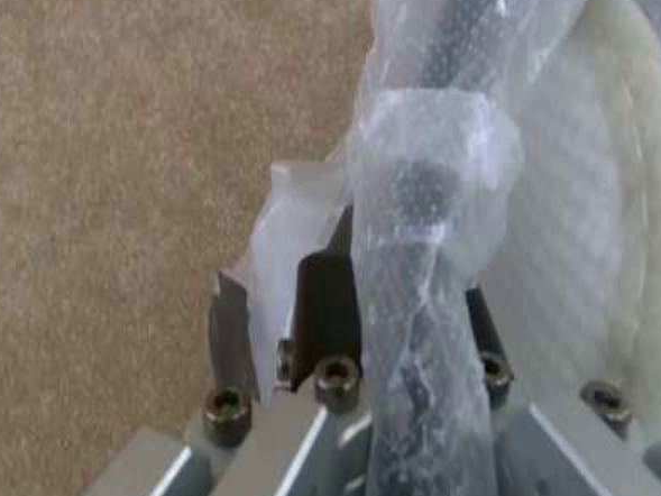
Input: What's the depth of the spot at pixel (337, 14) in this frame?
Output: The depth is 18.9 in.
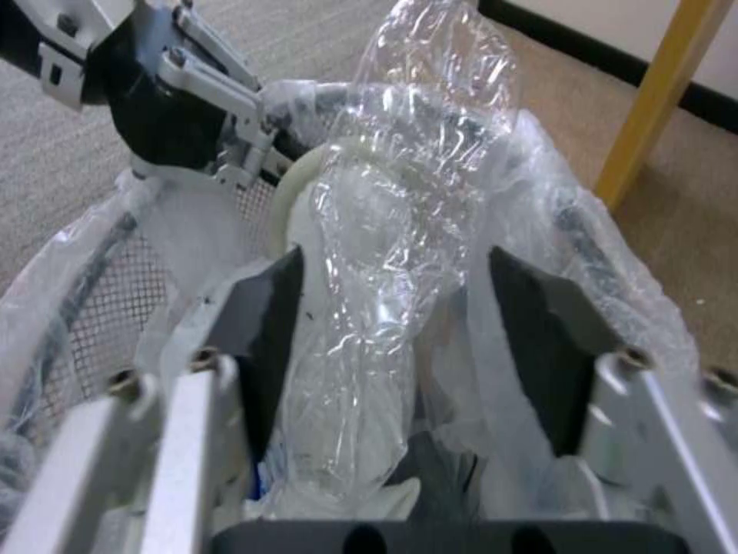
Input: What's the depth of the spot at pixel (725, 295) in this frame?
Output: The depth is 22.9 in.
